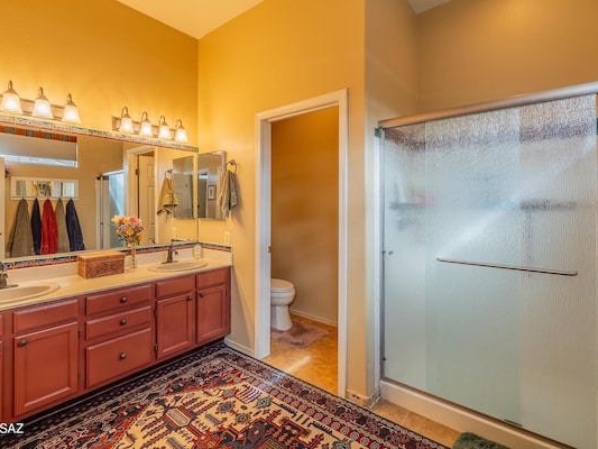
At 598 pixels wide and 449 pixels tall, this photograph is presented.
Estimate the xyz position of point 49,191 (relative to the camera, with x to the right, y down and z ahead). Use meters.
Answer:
(-1.88, -0.25, 2.33)

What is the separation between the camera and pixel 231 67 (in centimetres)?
298

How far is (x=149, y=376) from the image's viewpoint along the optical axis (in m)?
2.44

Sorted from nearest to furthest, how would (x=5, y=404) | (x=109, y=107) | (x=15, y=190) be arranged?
(x=5, y=404) → (x=15, y=190) → (x=109, y=107)

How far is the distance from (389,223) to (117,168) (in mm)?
2334

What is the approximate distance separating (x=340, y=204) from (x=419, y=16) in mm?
2023

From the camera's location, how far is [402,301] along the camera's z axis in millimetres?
2289

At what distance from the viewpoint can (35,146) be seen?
2.26 metres

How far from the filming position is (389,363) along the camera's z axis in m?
2.31

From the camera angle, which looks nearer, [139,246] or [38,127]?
[38,127]

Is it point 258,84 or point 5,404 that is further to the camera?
point 258,84

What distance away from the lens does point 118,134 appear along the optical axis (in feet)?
8.94

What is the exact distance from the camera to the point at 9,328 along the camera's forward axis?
5.69 ft

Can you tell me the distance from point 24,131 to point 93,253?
100 centimetres

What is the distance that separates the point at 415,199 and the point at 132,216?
2.39 m

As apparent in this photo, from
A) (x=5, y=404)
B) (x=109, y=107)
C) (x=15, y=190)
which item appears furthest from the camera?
(x=109, y=107)

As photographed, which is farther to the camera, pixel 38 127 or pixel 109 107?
pixel 109 107

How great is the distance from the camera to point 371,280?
7.35ft

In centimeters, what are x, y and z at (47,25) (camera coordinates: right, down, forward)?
(-187, -148, 231)

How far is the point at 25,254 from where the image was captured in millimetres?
2207

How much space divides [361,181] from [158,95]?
217 cm

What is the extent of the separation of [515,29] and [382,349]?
8.54 ft

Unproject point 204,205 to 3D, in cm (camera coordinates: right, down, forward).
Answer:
(-96, -19, 318)
